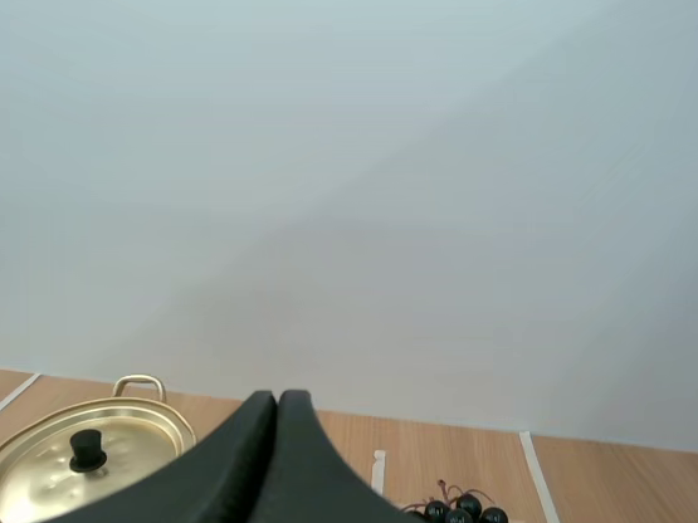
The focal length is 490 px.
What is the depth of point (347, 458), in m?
0.512
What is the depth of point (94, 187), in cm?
51.7
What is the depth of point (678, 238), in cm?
45.2
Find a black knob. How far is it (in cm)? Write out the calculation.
Location: (87, 451)
Edge pixels: (88, 429), (88, 470)
Span in the image = 470 - 429 = 41 px
Physical span ~ 3.2 cm
Distance = focal length * physical span / span in the image = 490 * 3.2 / 41 = 38.2 cm
